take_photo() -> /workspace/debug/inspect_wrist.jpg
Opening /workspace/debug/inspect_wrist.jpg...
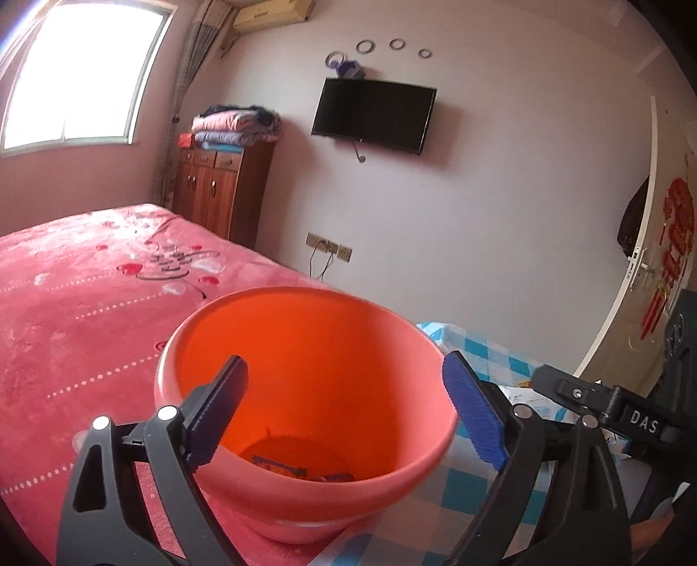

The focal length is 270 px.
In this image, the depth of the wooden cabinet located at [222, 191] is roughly 168.2cm.
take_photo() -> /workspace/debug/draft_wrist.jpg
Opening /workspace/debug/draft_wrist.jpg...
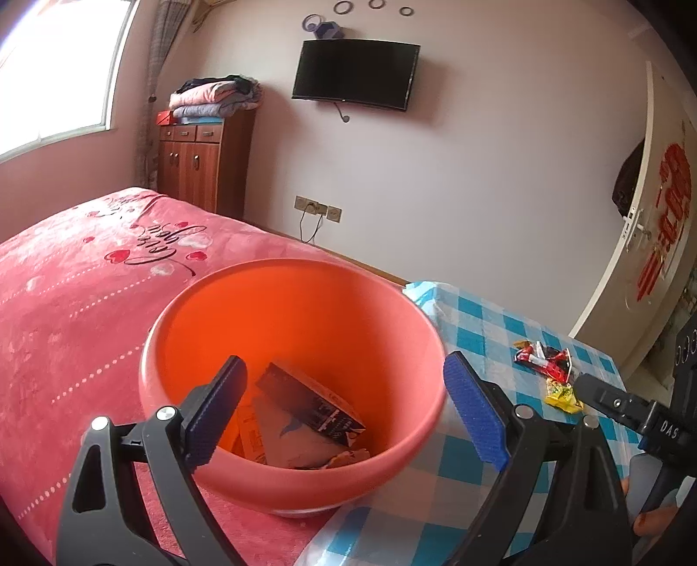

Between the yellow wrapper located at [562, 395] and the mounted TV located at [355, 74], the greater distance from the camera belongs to the mounted TV.
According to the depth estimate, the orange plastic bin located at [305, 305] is 27.3cm from the camera.
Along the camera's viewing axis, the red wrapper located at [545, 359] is 33.7cm out.
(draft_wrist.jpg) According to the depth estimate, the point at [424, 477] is 20.8cm from the camera.
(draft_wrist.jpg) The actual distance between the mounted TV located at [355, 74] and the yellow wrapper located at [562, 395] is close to 161.0cm.
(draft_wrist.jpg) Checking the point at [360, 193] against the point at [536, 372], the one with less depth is the point at [536, 372].
